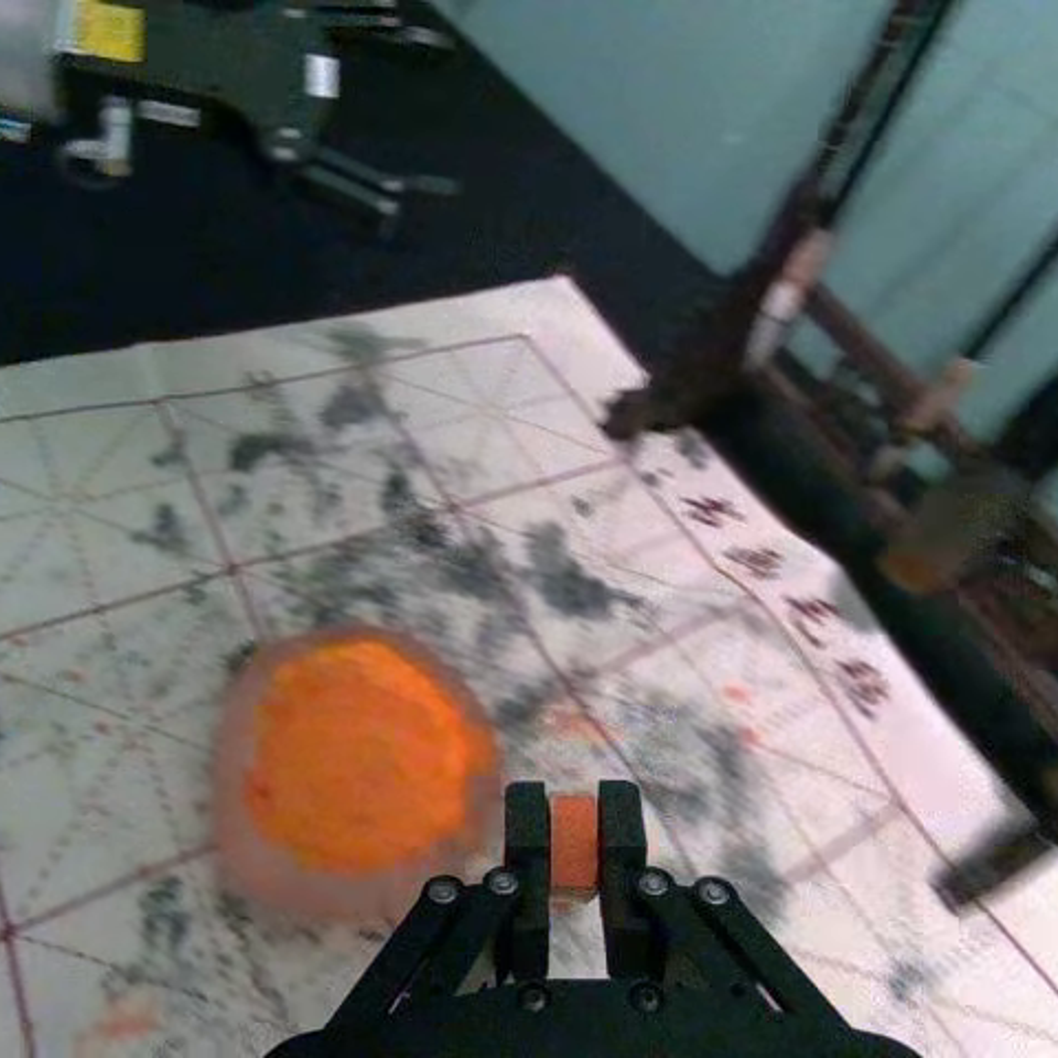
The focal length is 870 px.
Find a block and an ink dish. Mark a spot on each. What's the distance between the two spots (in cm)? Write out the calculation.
Block: at (574, 847), depth ≈ 15.0 cm
Ink dish: at (355, 761), depth ≈ 28.5 cm
Offset in the image plane ≈ 6.8 cm
Depth offset = 28.5 - 15.0 = 13.5 cm
Straight-line distance = √(offset in the image plane² + depth offset²) = √(6.8² + 13.5²) = 15.1 cm
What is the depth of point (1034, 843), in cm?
29.4
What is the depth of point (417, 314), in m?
0.47
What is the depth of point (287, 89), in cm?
32.9
